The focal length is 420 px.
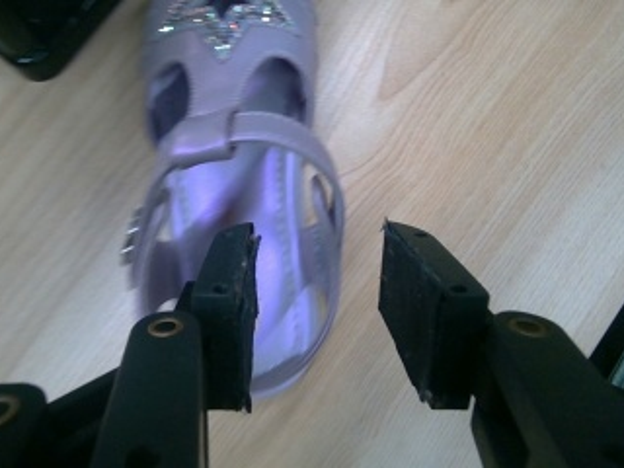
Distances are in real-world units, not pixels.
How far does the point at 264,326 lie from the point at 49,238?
99mm

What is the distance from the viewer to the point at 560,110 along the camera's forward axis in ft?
0.627

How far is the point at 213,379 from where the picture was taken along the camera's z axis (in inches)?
2.98

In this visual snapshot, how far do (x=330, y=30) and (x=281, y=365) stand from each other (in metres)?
0.145

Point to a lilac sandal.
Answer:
[240,147]

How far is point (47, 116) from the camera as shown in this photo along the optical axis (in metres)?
0.176

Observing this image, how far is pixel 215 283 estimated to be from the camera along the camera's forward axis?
0.077 m

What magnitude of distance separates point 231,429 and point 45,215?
118mm

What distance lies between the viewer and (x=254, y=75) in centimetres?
12.5

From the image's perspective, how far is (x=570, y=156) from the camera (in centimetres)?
18.8

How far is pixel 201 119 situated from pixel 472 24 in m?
0.149

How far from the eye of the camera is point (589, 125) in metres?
0.191

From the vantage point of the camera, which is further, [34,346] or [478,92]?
[478,92]

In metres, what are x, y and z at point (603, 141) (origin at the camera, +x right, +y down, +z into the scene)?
(0.123, -0.039, 0.190)

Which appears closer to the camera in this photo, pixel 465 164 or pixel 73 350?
pixel 73 350

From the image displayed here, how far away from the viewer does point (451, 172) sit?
0.184 metres

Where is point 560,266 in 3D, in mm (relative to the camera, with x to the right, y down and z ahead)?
(101, 13, 182)

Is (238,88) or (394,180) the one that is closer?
(238,88)
